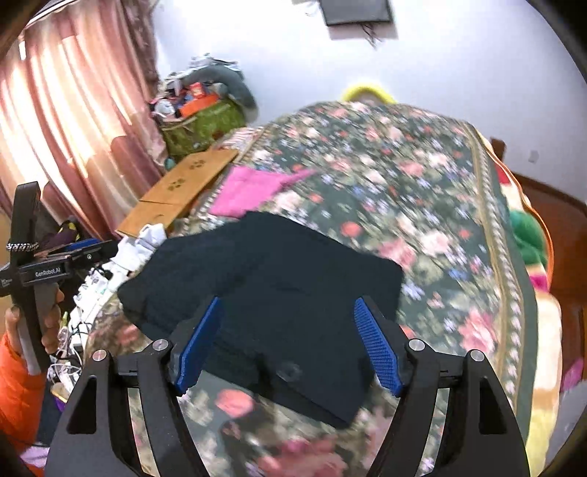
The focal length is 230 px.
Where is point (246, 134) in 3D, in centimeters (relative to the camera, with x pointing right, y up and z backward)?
(-20.2, 54.4, -103.4)

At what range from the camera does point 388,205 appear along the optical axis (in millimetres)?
341

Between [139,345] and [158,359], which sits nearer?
[158,359]

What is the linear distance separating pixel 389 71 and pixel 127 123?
1.882m

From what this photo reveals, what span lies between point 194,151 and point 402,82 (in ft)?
5.159

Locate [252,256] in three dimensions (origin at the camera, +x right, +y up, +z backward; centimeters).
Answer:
(-4.3, -1.7, -28.9)

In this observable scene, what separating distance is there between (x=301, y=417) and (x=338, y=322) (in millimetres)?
98

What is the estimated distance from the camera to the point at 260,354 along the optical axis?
18.2 cm

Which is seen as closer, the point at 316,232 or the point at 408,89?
the point at 316,232

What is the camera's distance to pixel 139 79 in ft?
4.050

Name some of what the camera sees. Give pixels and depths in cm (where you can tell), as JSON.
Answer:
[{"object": "orange sleeve", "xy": [18, 385]}, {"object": "curtain", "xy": [73, 110]}, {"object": "pants", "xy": [264, 294], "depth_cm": 24.4}]

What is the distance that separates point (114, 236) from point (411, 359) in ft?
6.029

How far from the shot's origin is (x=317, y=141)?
642 mm

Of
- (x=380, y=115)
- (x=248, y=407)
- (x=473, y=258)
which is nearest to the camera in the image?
(x=248, y=407)

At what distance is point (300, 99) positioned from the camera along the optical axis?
4.544 feet

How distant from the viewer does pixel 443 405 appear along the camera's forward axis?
12.6 cm

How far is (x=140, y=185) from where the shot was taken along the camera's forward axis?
144.9cm

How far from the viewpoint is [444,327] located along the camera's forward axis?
19.2cm
